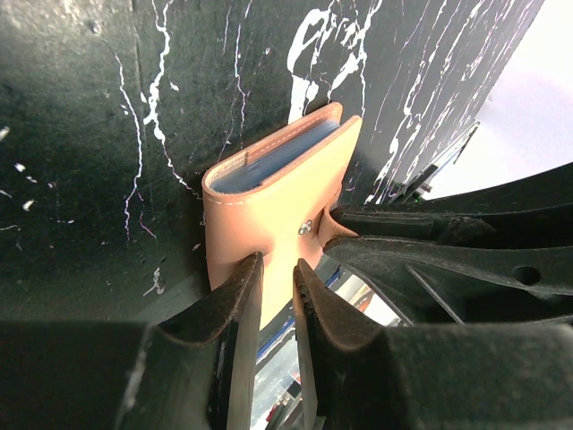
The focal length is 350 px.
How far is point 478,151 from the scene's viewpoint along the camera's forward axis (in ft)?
2.128

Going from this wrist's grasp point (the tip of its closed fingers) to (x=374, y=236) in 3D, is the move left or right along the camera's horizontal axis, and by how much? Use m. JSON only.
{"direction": "right", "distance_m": 0.045}

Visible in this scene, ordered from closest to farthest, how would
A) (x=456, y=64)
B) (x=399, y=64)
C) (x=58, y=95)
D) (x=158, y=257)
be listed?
1. (x=58, y=95)
2. (x=158, y=257)
3. (x=399, y=64)
4. (x=456, y=64)

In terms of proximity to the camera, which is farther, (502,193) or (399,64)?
(399,64)

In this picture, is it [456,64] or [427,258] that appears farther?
[456,64]

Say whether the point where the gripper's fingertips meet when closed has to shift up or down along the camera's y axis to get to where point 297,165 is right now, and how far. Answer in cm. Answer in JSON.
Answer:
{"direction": "up", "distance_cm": 3.6}

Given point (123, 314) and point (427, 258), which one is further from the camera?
point (427, 258)

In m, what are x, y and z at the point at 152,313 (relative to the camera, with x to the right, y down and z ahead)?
(-0.049, 0.037, 0.135)

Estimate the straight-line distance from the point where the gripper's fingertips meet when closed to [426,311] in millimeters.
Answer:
89

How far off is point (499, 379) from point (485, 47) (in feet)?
1.296

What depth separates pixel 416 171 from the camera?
431mm

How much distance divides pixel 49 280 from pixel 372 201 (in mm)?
279

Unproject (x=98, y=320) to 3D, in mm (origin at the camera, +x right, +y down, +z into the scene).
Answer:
(-58, 33, 112)

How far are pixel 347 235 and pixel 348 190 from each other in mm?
90

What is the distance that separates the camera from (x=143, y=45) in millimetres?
72

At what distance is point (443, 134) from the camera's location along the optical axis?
43.2cm

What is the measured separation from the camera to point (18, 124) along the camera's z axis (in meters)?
0.062

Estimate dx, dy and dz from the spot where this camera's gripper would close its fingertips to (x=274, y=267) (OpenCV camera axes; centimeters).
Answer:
(-0.1, 0.4, 1.2)

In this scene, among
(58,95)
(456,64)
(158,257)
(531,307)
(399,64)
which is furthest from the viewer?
(456,64)

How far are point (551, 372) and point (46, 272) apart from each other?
0.098m

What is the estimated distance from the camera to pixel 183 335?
69 mm

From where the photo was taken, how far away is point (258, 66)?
103mm

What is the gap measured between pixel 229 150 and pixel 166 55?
0.041 metres

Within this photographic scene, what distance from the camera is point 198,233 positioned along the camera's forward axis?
12.9 cm

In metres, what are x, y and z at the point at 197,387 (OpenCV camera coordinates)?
(-0.012, 0.026, 0.052)

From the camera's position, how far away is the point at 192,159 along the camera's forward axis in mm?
104

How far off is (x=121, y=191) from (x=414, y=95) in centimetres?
21.9
